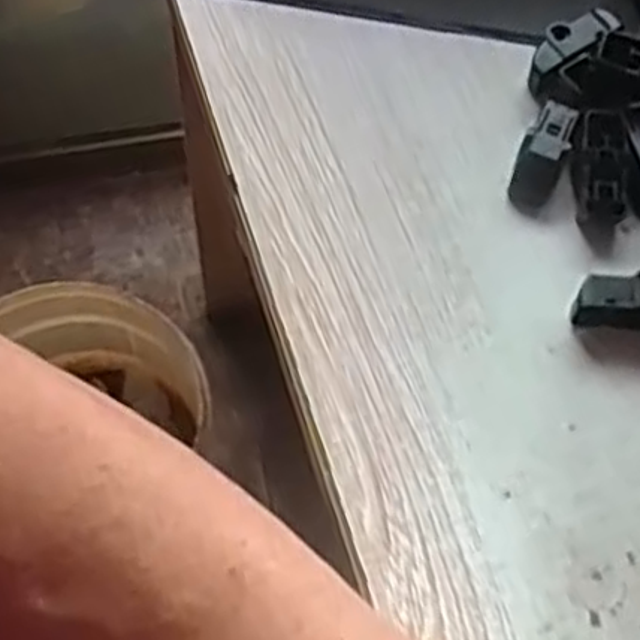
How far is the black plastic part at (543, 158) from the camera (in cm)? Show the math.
Edge pixels: (562, 104), (521, 212)
Actual size ≈ 4.7 cm
Apparent size = √((562 - 521)² + (212 - 104)²) = 116 px
Focal length ≈ 1030 px
Distance from the camera = focal length · actual size / apparent size = 1030 · 4.7 / 116 = 41.7 cm
